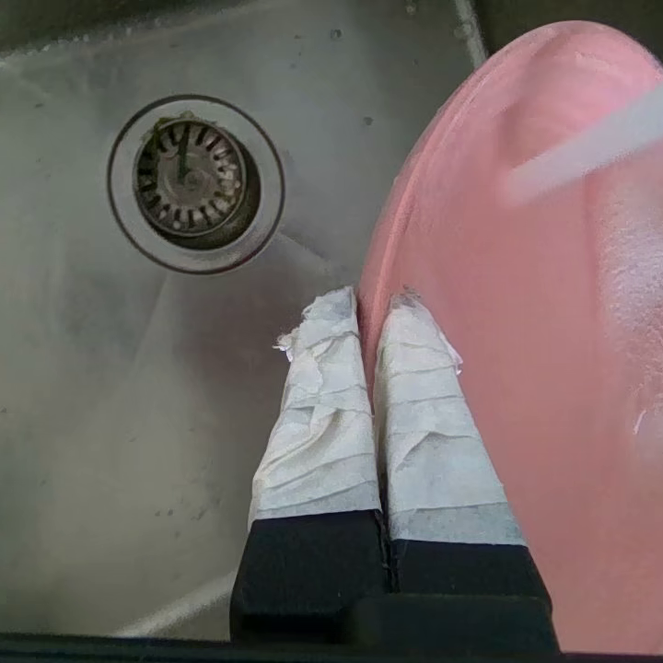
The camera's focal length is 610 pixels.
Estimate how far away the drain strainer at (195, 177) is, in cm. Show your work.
Physical size ≈ 11.8 cm
Edge pixels: (195, 97), (195, 272)
Apparent size = 272 - 97 = 175 px
Distance from the camera = focal length · physical size / apparent size = 610 · 11.8 / 175 = 41.1 cm
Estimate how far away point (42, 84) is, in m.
0.376
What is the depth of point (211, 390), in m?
0.418
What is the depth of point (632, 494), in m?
0.191
